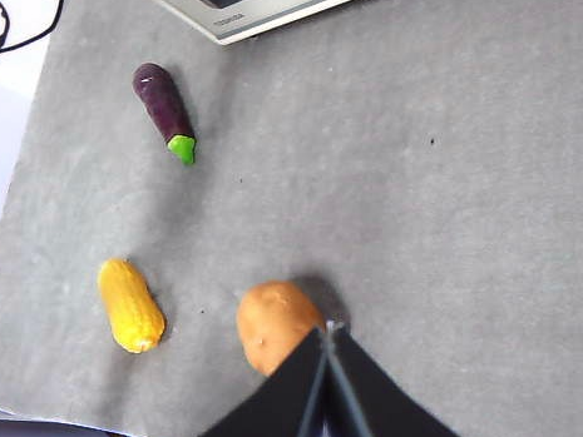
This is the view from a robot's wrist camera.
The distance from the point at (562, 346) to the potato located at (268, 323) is 8.0 inches.
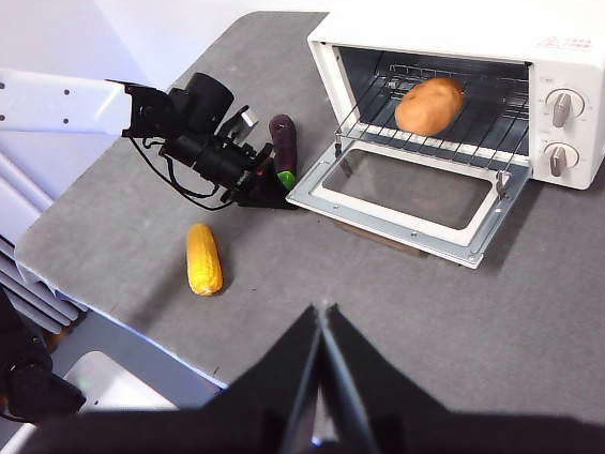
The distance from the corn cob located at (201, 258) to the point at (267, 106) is 14.9 inches.
